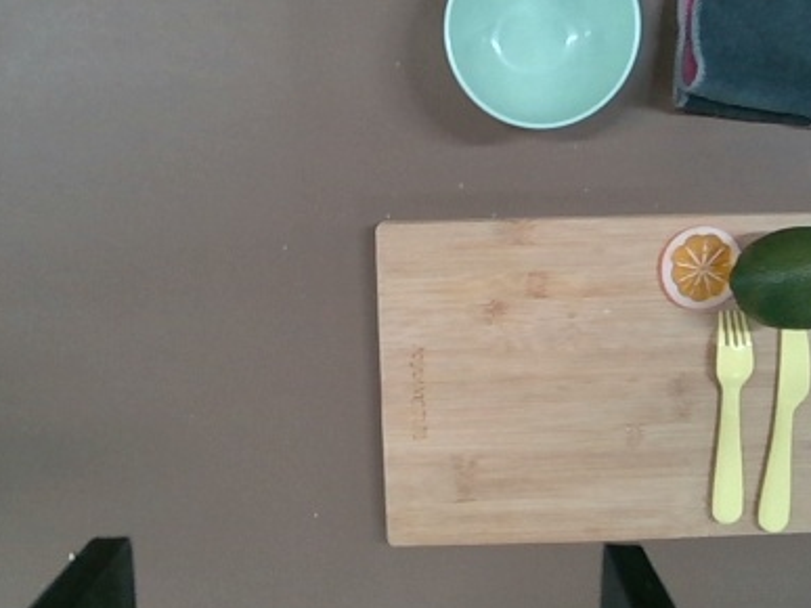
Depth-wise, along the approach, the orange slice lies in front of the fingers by 0.39 metres.
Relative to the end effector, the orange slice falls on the right.
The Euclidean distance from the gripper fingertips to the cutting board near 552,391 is 0.42 metres.
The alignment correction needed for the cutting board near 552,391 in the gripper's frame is 0.10 metres to the right and 0.07 metres down.
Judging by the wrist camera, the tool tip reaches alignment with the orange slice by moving up.
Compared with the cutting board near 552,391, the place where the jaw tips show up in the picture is lower.
